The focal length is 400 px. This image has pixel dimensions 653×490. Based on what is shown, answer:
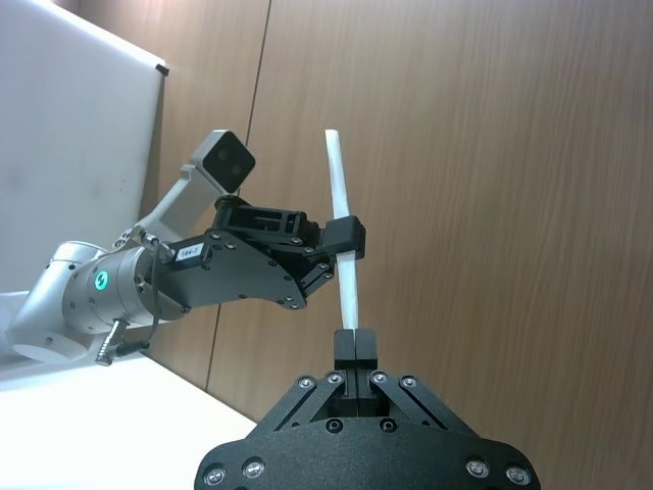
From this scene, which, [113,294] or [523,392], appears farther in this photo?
[523,392]

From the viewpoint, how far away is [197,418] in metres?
0.669

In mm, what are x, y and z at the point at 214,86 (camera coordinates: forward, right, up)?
(829, -235, 330)

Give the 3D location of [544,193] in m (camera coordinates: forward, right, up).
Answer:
(0.447, 0.242, 0.058)

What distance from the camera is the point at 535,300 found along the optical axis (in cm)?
44.4

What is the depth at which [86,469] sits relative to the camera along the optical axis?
509 millimetres

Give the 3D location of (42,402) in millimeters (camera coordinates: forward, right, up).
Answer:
(647, -466, -257)

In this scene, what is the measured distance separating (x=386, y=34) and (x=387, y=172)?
0.678 feet

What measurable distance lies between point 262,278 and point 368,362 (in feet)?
0.329

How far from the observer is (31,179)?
780mm

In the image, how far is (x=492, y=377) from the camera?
46.5 centimetres

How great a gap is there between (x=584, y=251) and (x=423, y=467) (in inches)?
16.04

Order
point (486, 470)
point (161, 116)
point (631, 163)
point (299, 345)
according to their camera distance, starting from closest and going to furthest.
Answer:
point (486, 470) → point (631, 163) → point (299, 345) → point (161, 116)

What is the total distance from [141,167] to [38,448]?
2.043 feet

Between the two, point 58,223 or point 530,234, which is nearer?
point 530,234

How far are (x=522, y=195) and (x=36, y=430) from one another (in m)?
0.732

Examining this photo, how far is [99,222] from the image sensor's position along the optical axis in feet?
2.943

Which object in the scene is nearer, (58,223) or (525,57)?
(525,57)

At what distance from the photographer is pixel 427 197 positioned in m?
0.531

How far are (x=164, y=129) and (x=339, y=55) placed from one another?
1.637 ft

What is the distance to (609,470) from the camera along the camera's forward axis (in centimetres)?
39.2

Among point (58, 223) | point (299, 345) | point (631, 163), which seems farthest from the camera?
point (58, 223)

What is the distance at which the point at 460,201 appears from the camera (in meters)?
0.503
